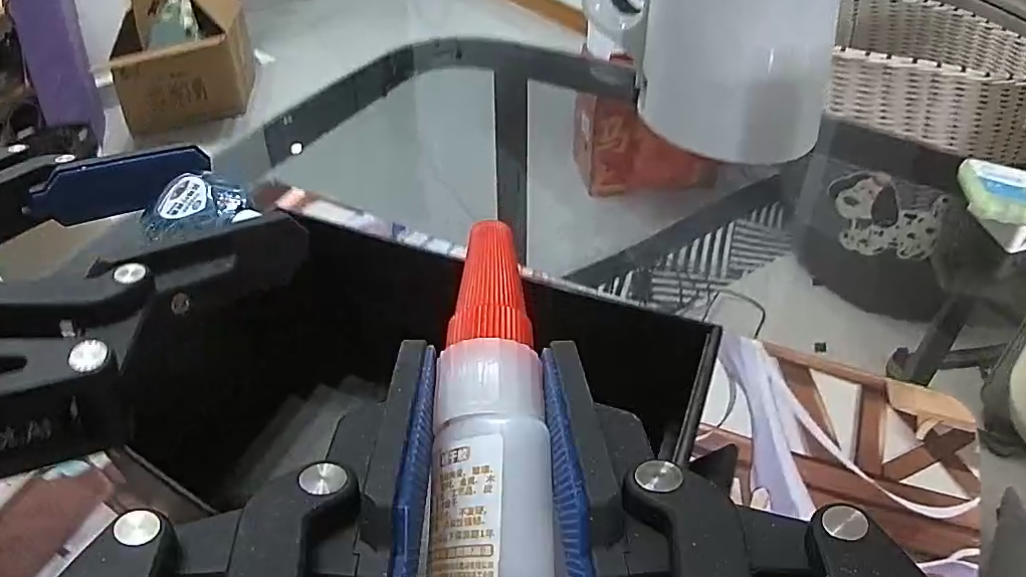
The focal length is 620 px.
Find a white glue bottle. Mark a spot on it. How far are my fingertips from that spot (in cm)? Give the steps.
Where the fingertips would meet: pixel (492, 379), depth ≈ 12.9 cm
White glue bottle: pixel (487, 559), depth ≈ 8.3 cm
Forward = object depth − fingertip depth = 8.3 − 12.9 = -4.6 cm
Right of the fingertips ≈ -0.1 cm
Down from the fingertips ≈ 1.7 cm
Straight-line distance = √(forward² + right² + down²) = √((-4.6)² + (-0.1)² + 1.7²) = 4.9 cm
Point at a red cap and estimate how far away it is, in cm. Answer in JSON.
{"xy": [493, 292], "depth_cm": 12.7}
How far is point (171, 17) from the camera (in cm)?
135.4
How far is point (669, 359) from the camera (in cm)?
19.0
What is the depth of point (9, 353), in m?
0.082
